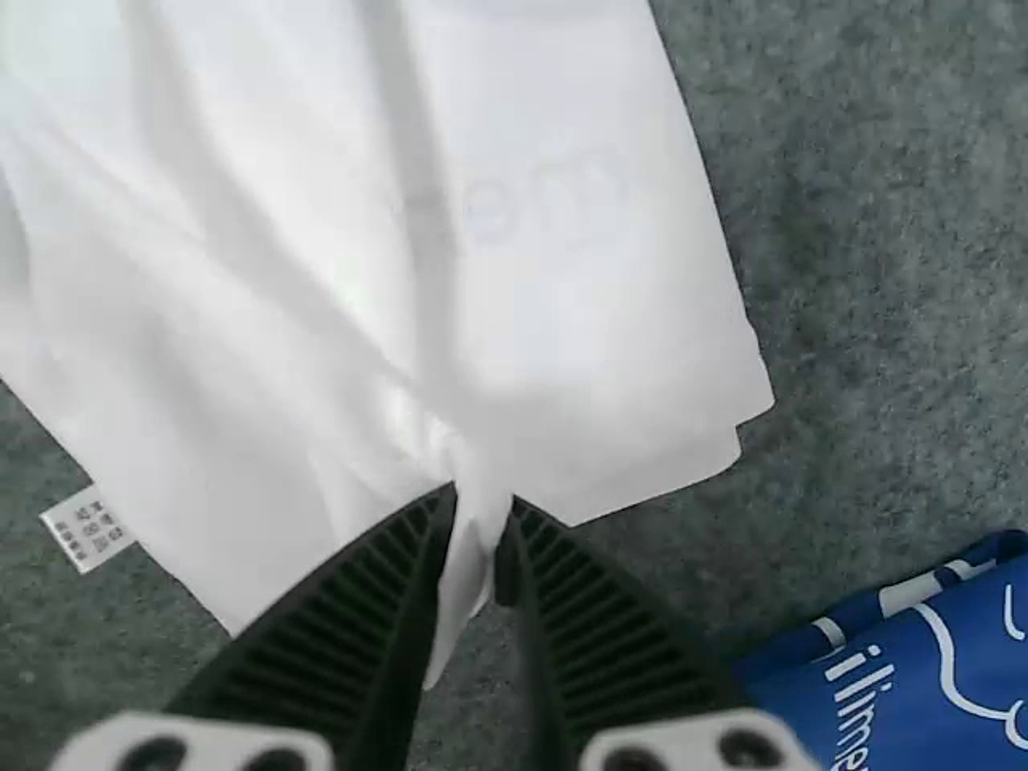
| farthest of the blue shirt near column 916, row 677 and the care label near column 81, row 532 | the blue shirt |
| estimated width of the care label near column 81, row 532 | 1.3 cm |
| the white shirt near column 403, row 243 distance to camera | 14.9 cm |
